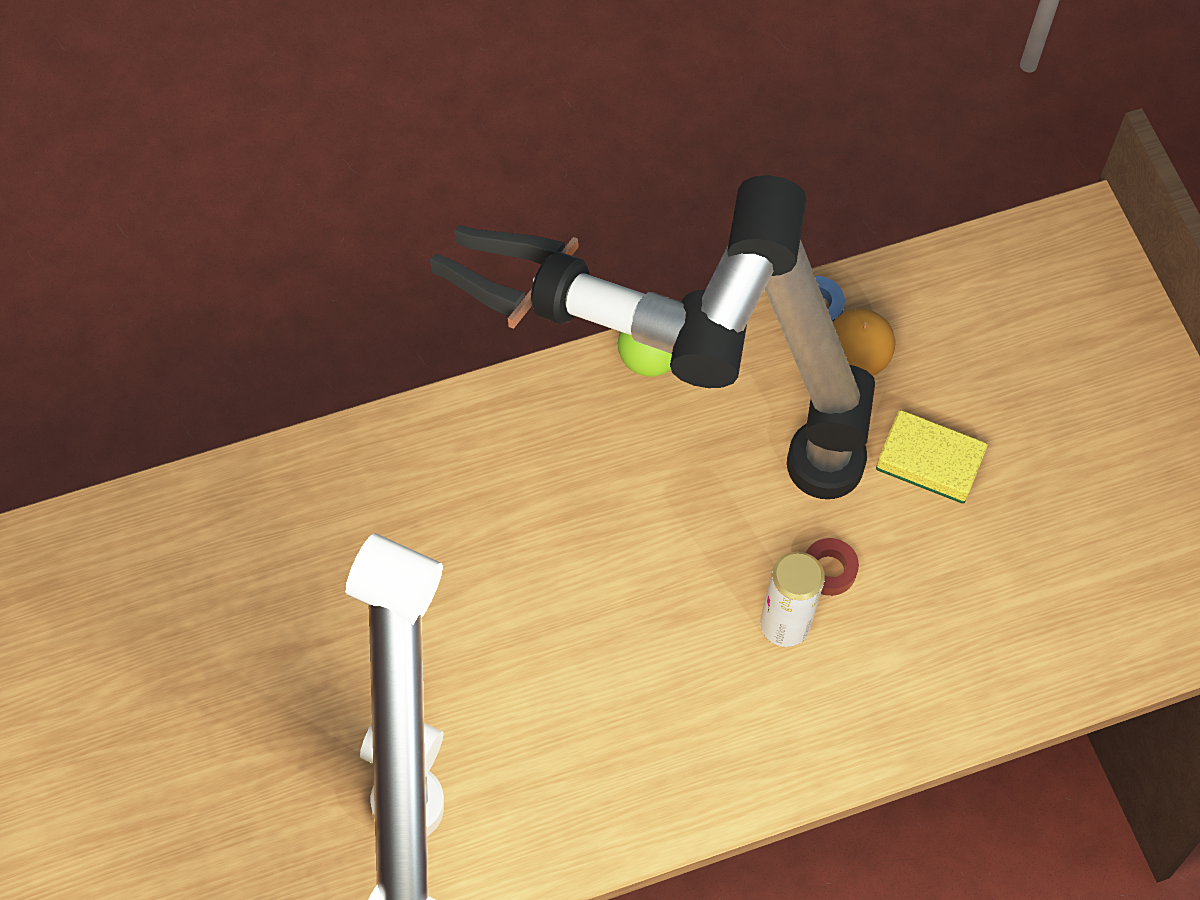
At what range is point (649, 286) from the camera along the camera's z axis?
3825mm

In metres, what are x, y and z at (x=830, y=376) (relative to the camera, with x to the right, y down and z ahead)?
(0.230, -0.073, 2.506)

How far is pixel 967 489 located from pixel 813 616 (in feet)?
0.782

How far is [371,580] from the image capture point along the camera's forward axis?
2020 mm

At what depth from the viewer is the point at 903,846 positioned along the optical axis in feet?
11.311

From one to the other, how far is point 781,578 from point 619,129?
5.150 ft

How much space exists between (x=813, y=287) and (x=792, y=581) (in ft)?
1.031

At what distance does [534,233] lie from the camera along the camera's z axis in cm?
385.9

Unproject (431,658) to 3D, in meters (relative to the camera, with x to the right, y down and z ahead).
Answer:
(-0.175, 0.216, 2.611)

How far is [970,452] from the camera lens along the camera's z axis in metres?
2.710

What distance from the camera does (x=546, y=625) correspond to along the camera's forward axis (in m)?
2.632

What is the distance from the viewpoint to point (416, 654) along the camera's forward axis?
2046 mm

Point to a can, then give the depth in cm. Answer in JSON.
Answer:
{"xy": [792, 599], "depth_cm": 251.6}

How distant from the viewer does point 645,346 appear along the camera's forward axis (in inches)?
106.86

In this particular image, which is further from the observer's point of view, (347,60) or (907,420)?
(347,60)

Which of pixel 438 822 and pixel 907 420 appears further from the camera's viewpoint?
pixel 907 420

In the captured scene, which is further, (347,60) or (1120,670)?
(347,60)

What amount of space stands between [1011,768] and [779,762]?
3.329 ft
